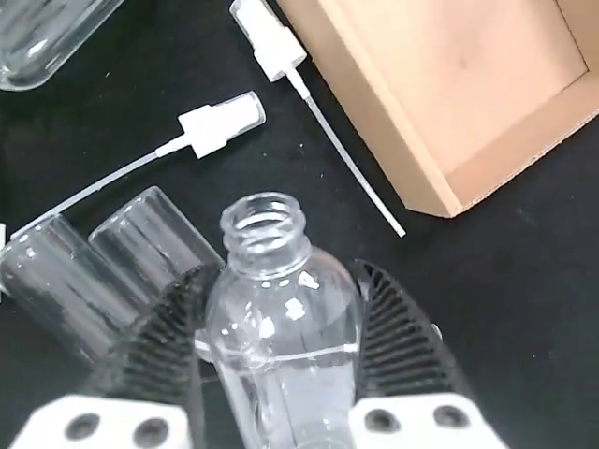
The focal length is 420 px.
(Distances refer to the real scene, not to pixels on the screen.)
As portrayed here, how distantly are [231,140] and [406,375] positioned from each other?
178 millimetres

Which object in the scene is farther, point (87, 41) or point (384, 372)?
point (87, 41)

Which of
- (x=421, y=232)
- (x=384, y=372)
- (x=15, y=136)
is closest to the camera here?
(x=384, y=372)

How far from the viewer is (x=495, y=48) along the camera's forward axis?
26.6cm

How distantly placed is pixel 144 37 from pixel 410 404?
22.3 centimetres

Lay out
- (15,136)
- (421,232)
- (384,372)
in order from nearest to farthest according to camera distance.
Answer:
1. (384,372)
2. (15,136)
3. (421,232)

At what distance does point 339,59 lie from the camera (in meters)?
0.210

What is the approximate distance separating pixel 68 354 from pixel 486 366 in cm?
25.4

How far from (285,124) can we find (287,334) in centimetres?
15.8

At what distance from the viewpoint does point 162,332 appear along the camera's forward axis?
104 mm

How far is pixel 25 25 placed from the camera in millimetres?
190

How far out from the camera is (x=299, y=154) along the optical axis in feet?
0.809

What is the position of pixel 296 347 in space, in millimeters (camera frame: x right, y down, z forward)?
(1, 33, 111)

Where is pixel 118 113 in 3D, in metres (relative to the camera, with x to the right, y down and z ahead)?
(-0.094, -0.057, 0.228)

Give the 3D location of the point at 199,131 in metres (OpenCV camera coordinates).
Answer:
(-0.050, -0.047, 0.225)

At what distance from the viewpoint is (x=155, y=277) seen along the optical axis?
0.751ft

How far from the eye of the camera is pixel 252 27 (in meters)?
0.224

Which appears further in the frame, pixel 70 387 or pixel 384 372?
pixel 70 387

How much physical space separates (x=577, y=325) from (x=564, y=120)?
0.144m

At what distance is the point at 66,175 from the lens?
0.226 metres

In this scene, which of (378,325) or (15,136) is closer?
(378,325)

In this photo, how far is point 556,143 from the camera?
8.77 inches

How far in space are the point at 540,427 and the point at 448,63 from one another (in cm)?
25.1
